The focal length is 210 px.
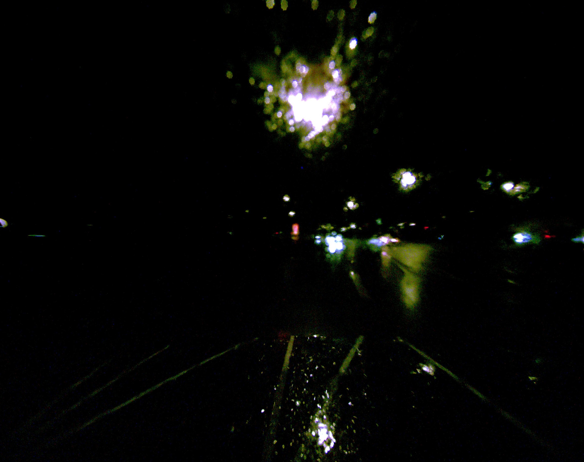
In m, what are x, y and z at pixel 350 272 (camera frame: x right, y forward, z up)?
(2.39, 8.47, -1.60)

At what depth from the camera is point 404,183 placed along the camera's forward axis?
1366 inches

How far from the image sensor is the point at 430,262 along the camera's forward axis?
11.1 meters

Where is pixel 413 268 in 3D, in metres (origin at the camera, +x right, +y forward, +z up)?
(5.39, 9.20, -1.55)

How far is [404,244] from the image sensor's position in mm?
26652

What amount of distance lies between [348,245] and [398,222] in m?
15.1

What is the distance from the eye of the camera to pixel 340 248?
20971mm

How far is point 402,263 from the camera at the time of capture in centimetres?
1089

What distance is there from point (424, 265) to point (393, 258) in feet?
9.45

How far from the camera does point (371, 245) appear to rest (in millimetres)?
25640

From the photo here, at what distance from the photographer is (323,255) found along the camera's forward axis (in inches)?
566

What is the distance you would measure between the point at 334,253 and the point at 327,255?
1.13 meters

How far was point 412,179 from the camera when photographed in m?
33.5

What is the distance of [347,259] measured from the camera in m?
12.6

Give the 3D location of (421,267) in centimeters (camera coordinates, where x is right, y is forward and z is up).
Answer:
(582, 932, -156)
